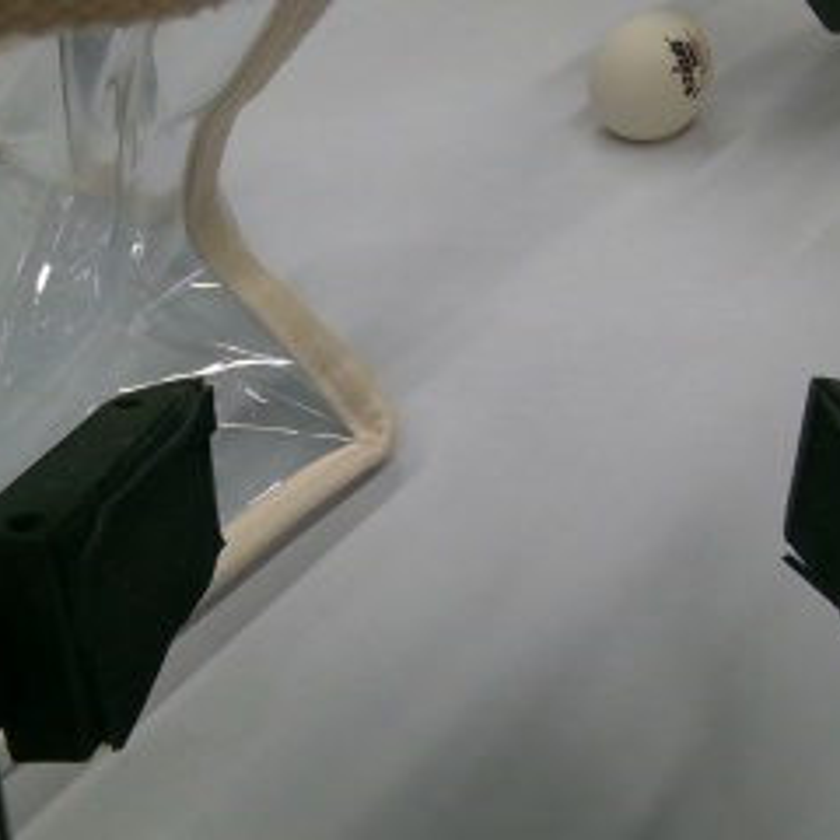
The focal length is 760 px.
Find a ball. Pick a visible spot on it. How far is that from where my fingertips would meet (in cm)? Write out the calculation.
Where the fingertips would meet: at (519, 434), depth: about 11.2 cm
Ball: at (652, 71), depth: about 23.8 cm
Ahead = object depth - fingertip depth = 23.8 - 11.2 = 12.6 cm
Right of the fingertips: about 5.3 cm
Down from the fingertips: about -11.2 cm
Distance = sqrt(ahead^2 + right^2 + down^2) = sqrt(12.6^2 + 5.3^2 + (-11.2)^2) = 17.7 cm
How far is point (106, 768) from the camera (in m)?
0.132
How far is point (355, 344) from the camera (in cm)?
20.3
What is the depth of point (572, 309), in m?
0.205
